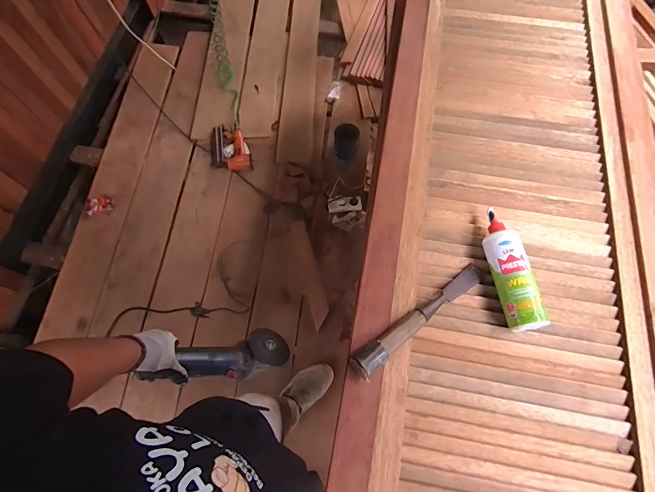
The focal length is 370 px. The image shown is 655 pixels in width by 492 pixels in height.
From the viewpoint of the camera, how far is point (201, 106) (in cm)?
174.1

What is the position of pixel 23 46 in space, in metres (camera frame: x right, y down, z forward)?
(-1.122, -0.735, 1.364)

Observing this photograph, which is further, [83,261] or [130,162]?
[130,162]

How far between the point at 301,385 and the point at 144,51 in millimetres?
1768

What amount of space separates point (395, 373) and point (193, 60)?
185.2 cm

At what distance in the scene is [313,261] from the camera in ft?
4.807

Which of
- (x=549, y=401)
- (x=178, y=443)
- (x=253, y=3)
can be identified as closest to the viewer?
(x=178, y=443)

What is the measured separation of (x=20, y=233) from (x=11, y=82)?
566mm

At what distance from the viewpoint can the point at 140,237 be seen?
155.2 centimetres

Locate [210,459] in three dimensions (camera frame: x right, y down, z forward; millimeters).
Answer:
(-80, 146, 253)

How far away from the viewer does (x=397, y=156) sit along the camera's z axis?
812mm

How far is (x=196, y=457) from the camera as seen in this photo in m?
0.243

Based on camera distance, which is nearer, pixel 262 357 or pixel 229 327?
pixel 262 357

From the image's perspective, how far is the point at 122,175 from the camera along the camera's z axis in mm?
1635

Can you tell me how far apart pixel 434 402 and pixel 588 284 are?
15.26 inches

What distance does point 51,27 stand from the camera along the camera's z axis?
1.451 m

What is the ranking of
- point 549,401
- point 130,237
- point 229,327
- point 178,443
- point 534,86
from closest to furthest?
point 178,443, point 549,401, point 534,86, point 229,327, point 130,237

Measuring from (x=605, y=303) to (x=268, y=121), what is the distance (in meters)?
1.450

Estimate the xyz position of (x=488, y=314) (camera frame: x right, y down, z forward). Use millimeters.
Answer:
(301, 128, 692)

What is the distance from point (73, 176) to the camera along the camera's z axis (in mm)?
1691

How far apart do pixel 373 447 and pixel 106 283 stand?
1292 millimetres

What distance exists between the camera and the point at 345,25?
193.3 centimetres

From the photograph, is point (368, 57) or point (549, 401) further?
point (368, 57)
